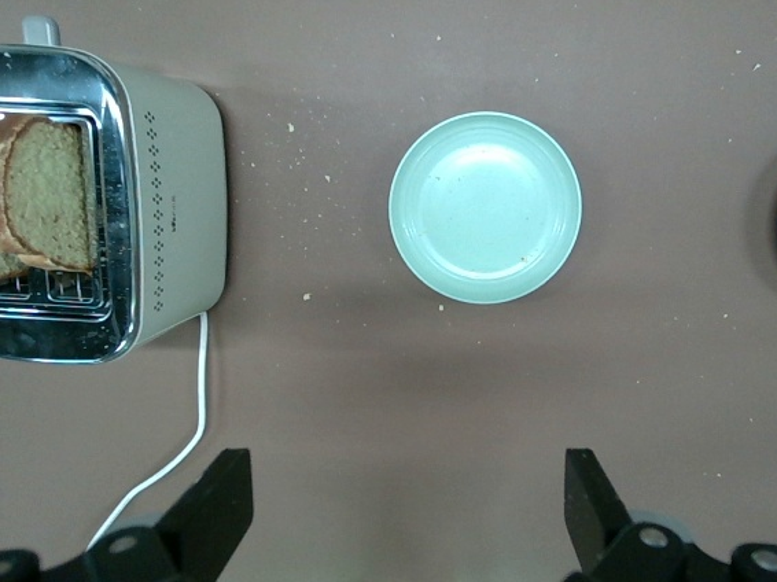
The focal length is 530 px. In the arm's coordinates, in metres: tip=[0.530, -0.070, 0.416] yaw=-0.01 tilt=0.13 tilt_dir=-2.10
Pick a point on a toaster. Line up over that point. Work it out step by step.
Toaster: at (154, 155)
Spot straight below the gripper: (458, 239)
Error right in the picture ≈ -0.240 m
Error up in the picture ≈ 0.096 m
Picture right, in the arm's axes = (cos(yaw), sin(yaw)) = (cos(-0.01), sin(-0.01)) = (1.000, -0.010)
Picture up, in the arm's axes = (-sin(yaw), cos(yaw)) = (0.010, 1.000)
Move = error right × picture right + error up × picture up = -0.240 × (1.000, -0.010) + 0.096 × (0.010, 1.000) = (-0.239, 0.098) m
Target = tip + move = (0.530, -0.070) + (-0.239, 0.098) = (0.291, 0.028) m
Distance to move = √((-0.239)² + 0.098²) = 0.258 m
Lined up before moving (within 0.02 m)? 0.258 ≥ 0.02, so no
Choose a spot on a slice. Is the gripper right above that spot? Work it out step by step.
Slice: at (47, 228)
Spot straight below the gripper: (458, 239)
Error right in the picture ≈ -0.285 m
Error up in the picture ≈ 0.046 m
Picture right, in the arm's axes = (cos(yaw), sin(yaw)) = (cos(-0.01), sin(-0.01)) = (1.000, -0.010)
Picture up, in the arm's axes = (-sin(yaw), cos(yaw)) = (0.010, 1.000)
Move = error right × picture right + error up × picture up = -0.285 × (1.000, -0.010) + 0.046 × (0.010, 1.000) = (-0.285, 0.049) m
Target = tip + move = (0.530, -0.070) + (-0.285, 0.049) = (0.245, -0.021) m
Distance to move = √((-0.285)² + 0.049²) = 0.289 m
Lined up (within 0.02 m)? 0.289 ≥ 0.02, so no
